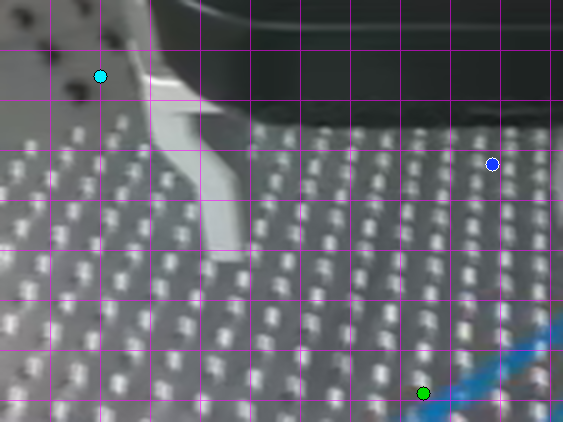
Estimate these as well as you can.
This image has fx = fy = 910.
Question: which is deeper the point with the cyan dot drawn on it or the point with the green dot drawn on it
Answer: point with the cyan dot drawn on it

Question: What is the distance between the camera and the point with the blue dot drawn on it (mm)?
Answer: 406

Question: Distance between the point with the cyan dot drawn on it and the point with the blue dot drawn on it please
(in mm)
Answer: 180

